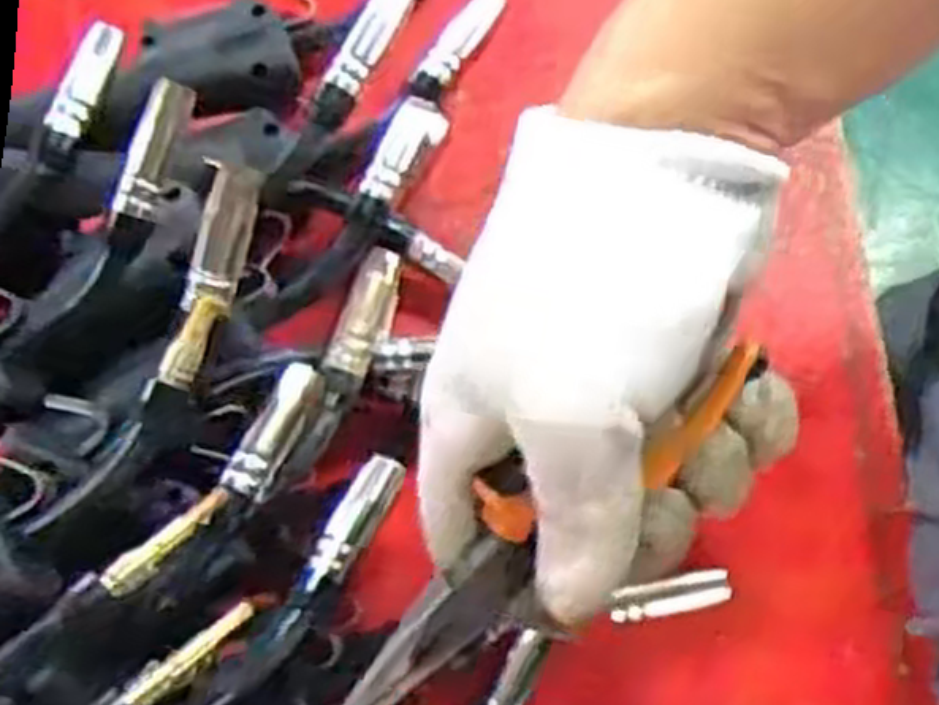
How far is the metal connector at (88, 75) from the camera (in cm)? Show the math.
Endpoints: (109, 24), (60, 138)
Physical size ≈ 5.2 cm
Size in the image = sqrt((109 - 60)^2 + (138 - 24)^2) = 124 px
Focal length ≈ 1250 px
Depth = focal length * physical size / size in the image = 1250 * 5.2 / 124 = 52.4 cm
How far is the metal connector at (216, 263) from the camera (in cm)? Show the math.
Endpoints: (242, 165), (181, 392)
Physical size ≈ 8.2 cm
Size in the image = sqrt((242 - 181)^2 + (392 - 165)^2) = 235 px
Depth = focal length * physical size / size in the image = 1250 * 8.2 / 235 = 43.6 cm
